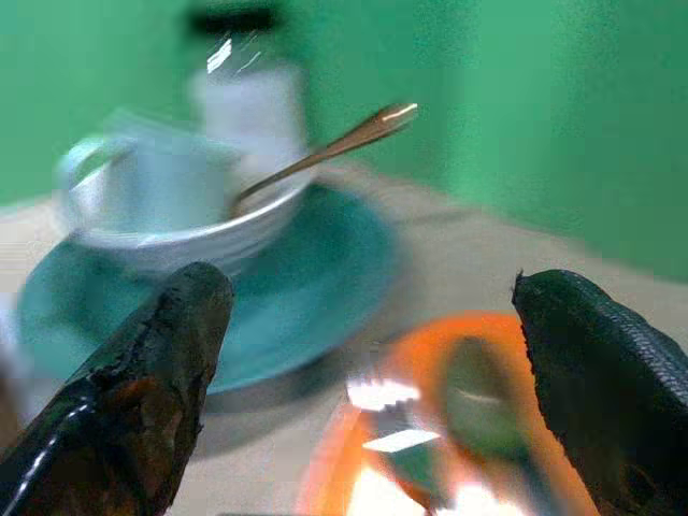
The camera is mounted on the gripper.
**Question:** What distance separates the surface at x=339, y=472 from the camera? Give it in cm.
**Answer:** about 18.0 centimeters

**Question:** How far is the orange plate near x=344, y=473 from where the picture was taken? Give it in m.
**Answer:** about 0.179 meters

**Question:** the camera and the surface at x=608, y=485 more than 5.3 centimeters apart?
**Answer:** yep

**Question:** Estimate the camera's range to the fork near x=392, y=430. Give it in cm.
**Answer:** about 19.1 centimeters

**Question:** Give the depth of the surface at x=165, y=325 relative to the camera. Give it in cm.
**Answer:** about 7.1 centimeters

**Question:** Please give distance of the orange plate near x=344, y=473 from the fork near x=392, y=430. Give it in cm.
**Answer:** about 2.7 centimeters

